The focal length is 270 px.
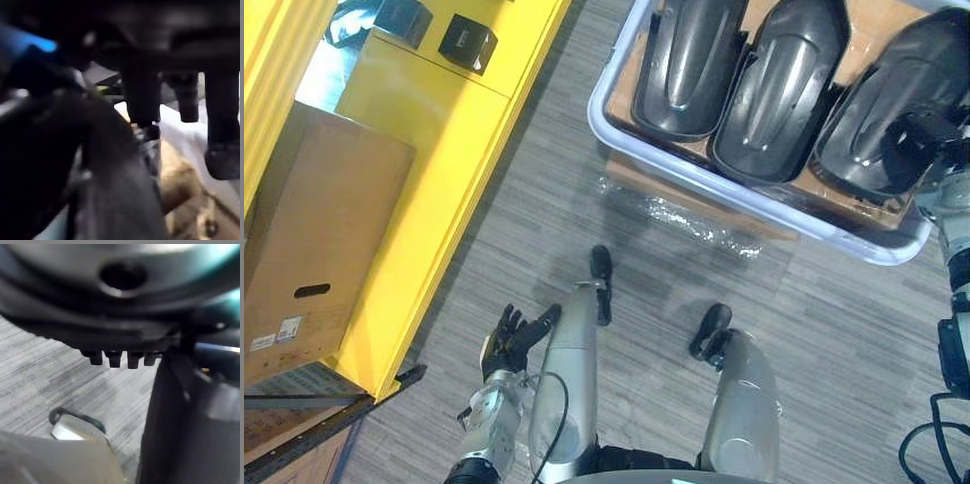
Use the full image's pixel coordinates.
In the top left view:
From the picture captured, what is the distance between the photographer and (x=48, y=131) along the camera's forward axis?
5.5 centimetres

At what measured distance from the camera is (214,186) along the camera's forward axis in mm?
128

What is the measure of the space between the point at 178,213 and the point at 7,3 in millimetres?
91

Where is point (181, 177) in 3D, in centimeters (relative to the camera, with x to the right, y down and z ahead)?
(2.9, 2.7, 12.4)

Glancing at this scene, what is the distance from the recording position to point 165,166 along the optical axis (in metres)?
0.133

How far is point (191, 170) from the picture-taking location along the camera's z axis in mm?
129

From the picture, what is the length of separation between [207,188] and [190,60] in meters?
0.081

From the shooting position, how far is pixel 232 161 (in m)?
0.101

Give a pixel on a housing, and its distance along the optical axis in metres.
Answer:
(116, 214), 0.048 metres

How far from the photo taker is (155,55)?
6.2cm

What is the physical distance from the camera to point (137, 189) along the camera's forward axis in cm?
5.3

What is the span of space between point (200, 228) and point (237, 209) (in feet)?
0.055

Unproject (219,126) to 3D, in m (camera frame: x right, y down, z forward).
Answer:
(0.039, 0.002, 0.101)

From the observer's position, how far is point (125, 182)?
53 mm

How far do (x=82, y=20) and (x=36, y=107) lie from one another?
0.019 metres
